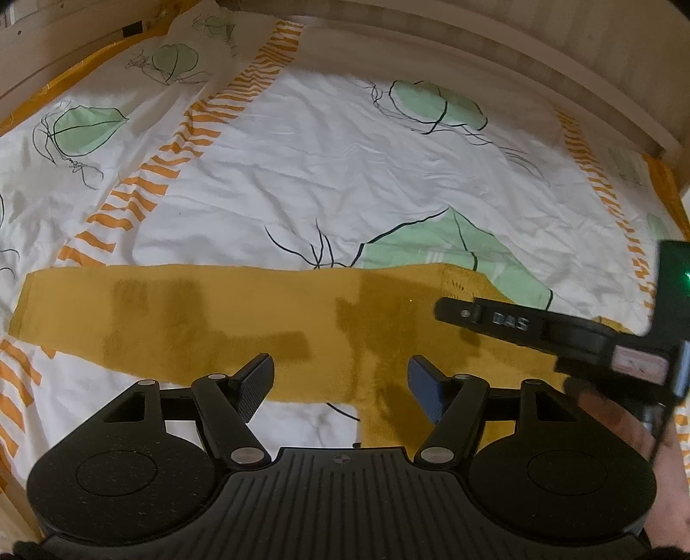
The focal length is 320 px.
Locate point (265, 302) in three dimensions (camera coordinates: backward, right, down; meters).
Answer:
(-0.290, -0.069, 0.013)

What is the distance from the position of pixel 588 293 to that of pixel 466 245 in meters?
0.196

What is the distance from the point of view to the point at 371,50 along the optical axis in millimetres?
692

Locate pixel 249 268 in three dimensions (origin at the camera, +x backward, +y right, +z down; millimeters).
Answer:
(-307, -90, -20)

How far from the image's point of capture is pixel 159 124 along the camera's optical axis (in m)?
0.450

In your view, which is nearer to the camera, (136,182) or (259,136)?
(136,182)

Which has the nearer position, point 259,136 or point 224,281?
point 224,281

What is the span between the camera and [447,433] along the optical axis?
70 mm

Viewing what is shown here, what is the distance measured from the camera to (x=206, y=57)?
54.2cm

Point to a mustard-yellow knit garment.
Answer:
(242, 314)

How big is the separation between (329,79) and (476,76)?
16.83 inches

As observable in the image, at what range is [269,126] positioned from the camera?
467 mm

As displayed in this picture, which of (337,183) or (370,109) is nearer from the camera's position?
(337,183)

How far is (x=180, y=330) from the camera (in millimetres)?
258

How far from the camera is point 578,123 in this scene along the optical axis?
26.87 inches

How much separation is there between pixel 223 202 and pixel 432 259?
253mm

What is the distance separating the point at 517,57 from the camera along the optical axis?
0.697m

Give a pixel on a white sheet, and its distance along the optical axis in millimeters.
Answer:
(327,172), 423 millimeters

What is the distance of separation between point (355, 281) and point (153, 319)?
7.87 inches
